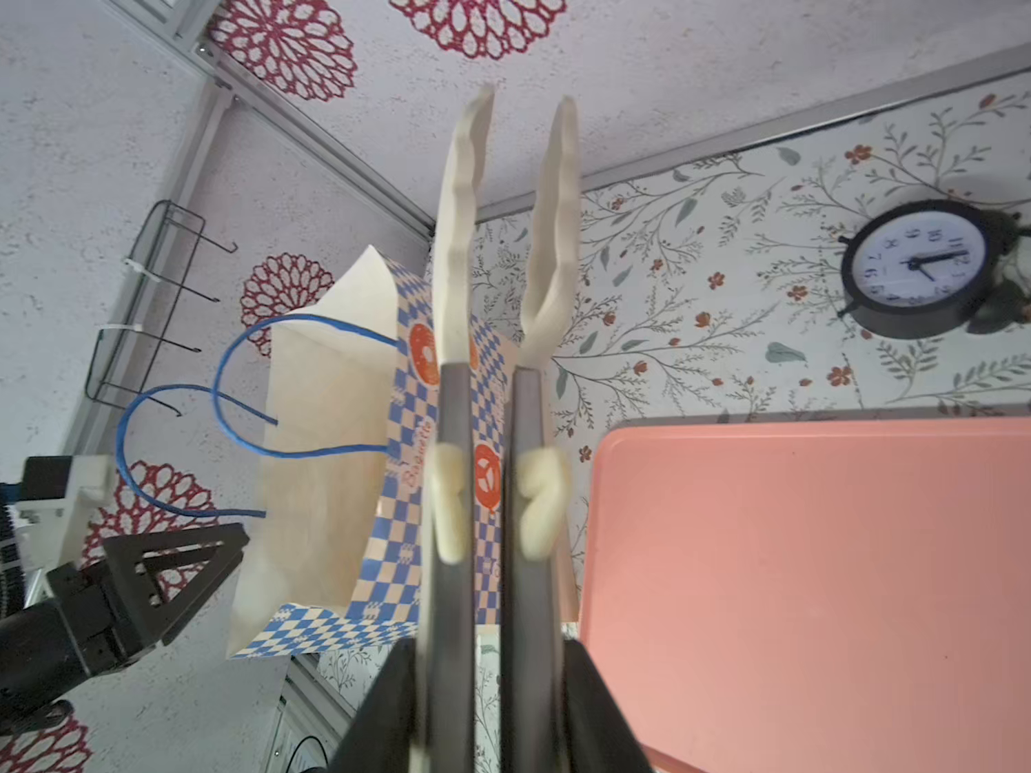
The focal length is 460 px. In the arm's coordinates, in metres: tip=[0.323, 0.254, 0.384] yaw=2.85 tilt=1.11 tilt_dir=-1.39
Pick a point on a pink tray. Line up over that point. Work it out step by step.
Pink tray: pixel (869, 601)
Spot straight below the gripper: (817, 648)
Offset right in the picture ≈ 0.039 m
Offset up in the picture ≈ 0.028 m
Picture right, in the arm's axes = (cos(yaw), sin(yaw)) = (cos(2.85), sin(2.85)) = (-0.958, 0.287)
Picture up, in the arm's axes = (-sin(yaw), cos(yaw)) = (-0.287, -0.958)
Move = offset right × picture right + offset up × picture up = 0.039 × (-0.958, 0.287) + 0.028 × (-0.287, -0.958) = (-0.045, -0.016) m
Target = tip + move = (0.323, 0.254) + (-0.045, -0.016) = (0.278, 0.238) m
Distance to move = √((-0.045)² + (-0.016)²) = 0.048 m
Lined up before the move (within 0.02 m)? 0.048 ≥ 0.02, so no
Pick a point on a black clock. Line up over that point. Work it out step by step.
Black clock: pixel (924, 282)
Spot straight below the gripper: (817, 648)
Offset right in the picture ≈ 0.131 m
Offset up in the picture ≈ 0.221 m
Picture right, in the arm's axes = (cos(yaw), sin(yaw)) = (cos(2.85), sin(2.85)) = (-0.958, 0.287)
Picture up, in the arm's axes = (-sin(yaw), cos(yaw)) = (-0.287, -0.958)
Move = offset right × picture right + offset up × picture up = 0.131 × (-0.958, 0.287) + 0.221 × (-0.287, -0.958) = (-0.189, -0.174) m
Target = tip + move = (0.323, 0.254) + (-0.189, -0.174) = (0.134, 0.080) m
Distance to move = √((-0.189)² + (-0.174)²) = 0.257 m
Lined up before the move (within 0.02 m)? 0.257 ≥ 0.02, so no
